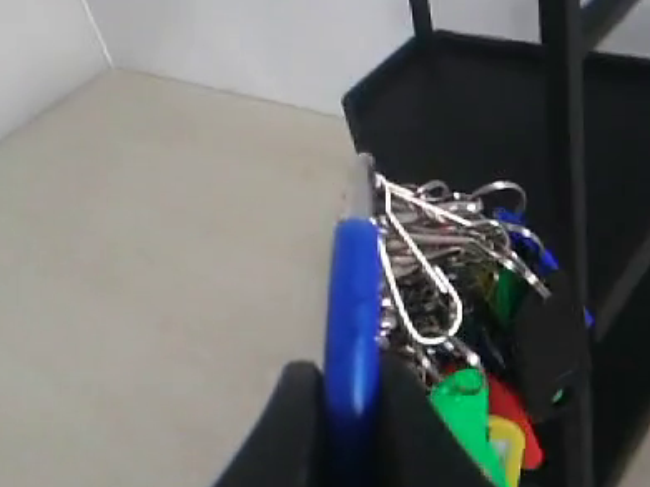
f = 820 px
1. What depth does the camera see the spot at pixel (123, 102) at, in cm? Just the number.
105.3
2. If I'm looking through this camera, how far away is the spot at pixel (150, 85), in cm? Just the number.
107.5
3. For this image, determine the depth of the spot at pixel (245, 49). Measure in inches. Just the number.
36.7
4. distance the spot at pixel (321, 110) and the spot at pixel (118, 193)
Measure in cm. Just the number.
24.0
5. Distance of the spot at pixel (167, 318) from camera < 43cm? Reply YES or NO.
NO
